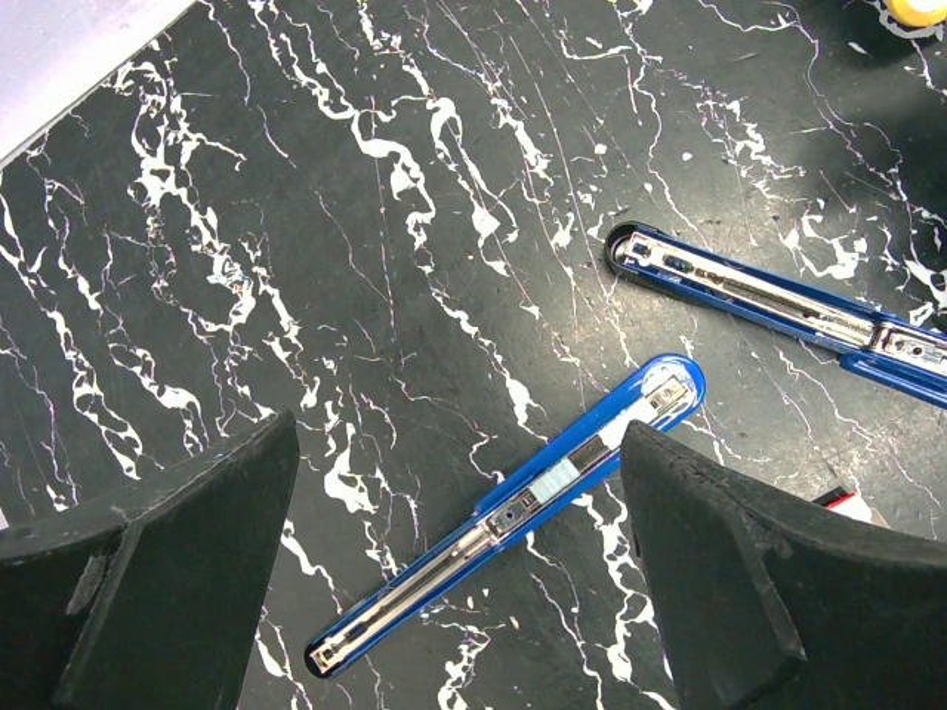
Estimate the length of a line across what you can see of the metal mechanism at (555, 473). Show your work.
Actual size: about 28.4 cm
Endpoints: (306, 661), (695, 368)
Apparent size = sqrt((695 - 306)^2 + (661 - 368)^2) = 487 px
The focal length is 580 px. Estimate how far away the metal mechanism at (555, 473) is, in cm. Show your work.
Depth = focal length * actual size / apparent size = 580 * 28.4 / 487 = 33.8 cm
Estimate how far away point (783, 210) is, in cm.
31.7
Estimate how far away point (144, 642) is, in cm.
7.9
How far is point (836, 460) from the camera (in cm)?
30.9
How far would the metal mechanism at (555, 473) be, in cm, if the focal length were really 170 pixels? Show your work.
Depth = focal length * actual size / apparent size = 170 * 28.4 / 487 = 9.9 cm
